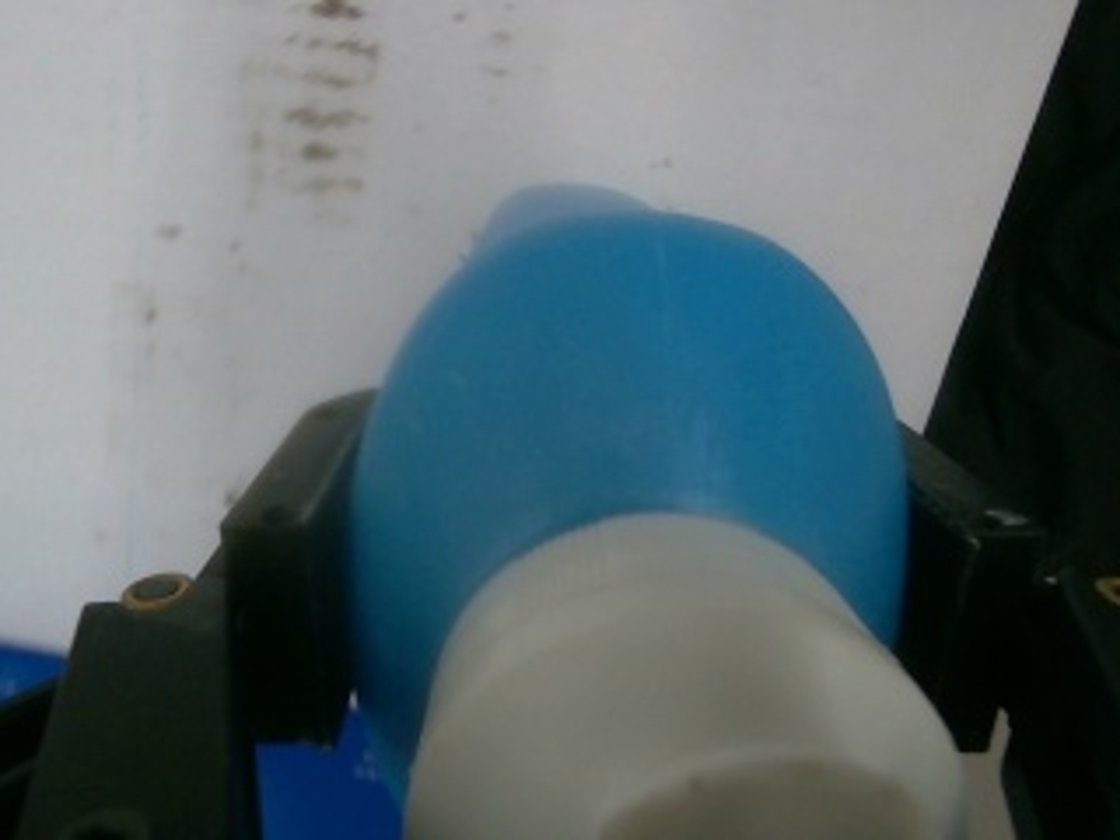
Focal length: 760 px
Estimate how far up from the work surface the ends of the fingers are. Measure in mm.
169
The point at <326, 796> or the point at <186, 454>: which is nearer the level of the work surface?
point at <186, 454>
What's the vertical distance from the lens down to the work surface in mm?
275
